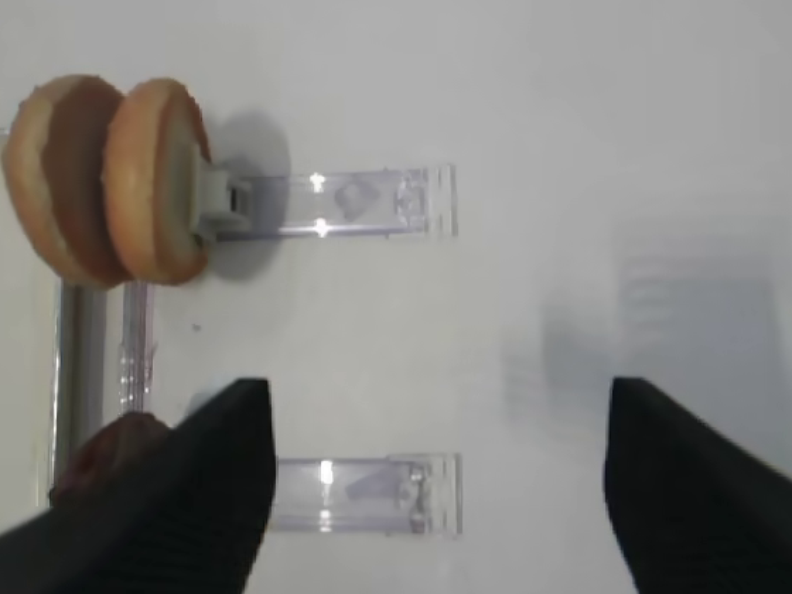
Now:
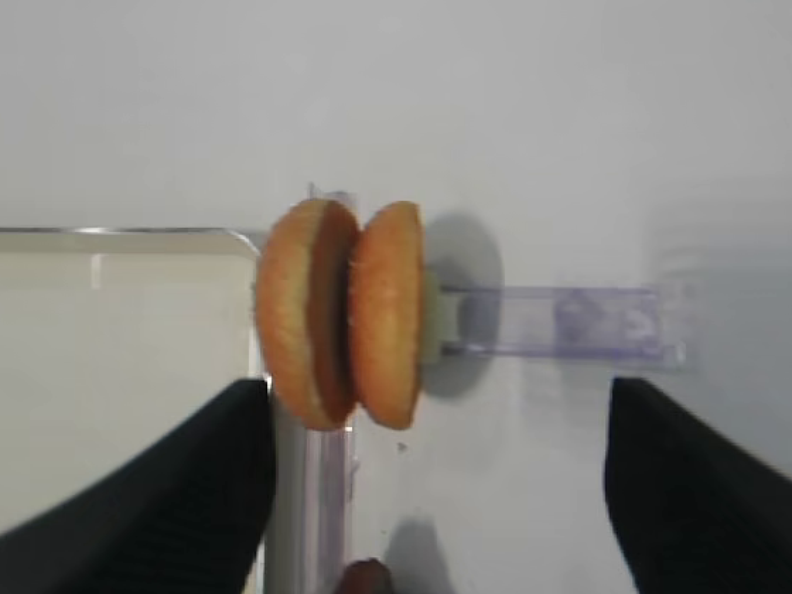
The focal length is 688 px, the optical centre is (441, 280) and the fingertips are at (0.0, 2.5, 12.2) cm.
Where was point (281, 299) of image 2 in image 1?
[22, 143]
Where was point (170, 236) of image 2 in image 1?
out of view
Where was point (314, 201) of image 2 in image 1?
[76, 75]
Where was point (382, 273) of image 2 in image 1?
[124, 126]
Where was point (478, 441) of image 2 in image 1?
[268, 316]
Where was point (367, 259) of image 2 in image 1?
[116, 118]
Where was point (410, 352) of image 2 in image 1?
[149, 197]
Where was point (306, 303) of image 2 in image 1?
[43, 146]
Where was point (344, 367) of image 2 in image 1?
[101, 224]
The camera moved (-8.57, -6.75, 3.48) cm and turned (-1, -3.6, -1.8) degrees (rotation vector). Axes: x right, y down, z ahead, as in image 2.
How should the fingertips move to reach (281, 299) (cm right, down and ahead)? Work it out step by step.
Match in image 1: (22, 143)
Lens distortion: small
Corrected for the turn = (22, 143) rotated by (1, 3.6, 1.8) degrees = (82, 123)
Parallax in x = 82 − 281 = -199 px
Pixels from centre = 82 − 441 = -359 px
Depth = (focal length × move right − pixels from centre × move ahead) / parallax = (688 × (-8.57) − (-359) × 3.48) / (-199) = (-5896.16 − (-1249.32)) / (-199) = -4646.84 / (-199) = 23.4 cm
Right of the camera = (x − centre x) × depth / focal length = (281 − 441) × 23.4 / 688 = -5.4 cm
Down from the camera = (y − centre y) × depth / focal length = (299 − 280) × 23.4 / 688 = 0.6 cm
From the fingertips = (right, down, depth) − fingertips = (-5.4, 0.6, 23.4) − (0.0, 2.5, 12.2) = (-5.4, -1.9, 11.2) cm
Between the fingers? no
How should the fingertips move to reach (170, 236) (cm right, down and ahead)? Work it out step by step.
Match in image 1: out of view, so can't triangulate
Estimated depth ≈ 34.8 cm
Right of the camera = (x − centre x) × depth / focal length = (170 − 441) × 34.8 / 688 = -13.7 cm
Down from the camera = (y − centre y) × depth / focal length = (236 − 280) × 34.8 / 688 = -2.2 cm
From the fingertips = (right, down, depth) − fingertips = (-13.7, -2.2, 34.8) − (0.0, 2.5, 12.2) = (-13.7, -4.7, 22.6) cm
Between the fingers? no
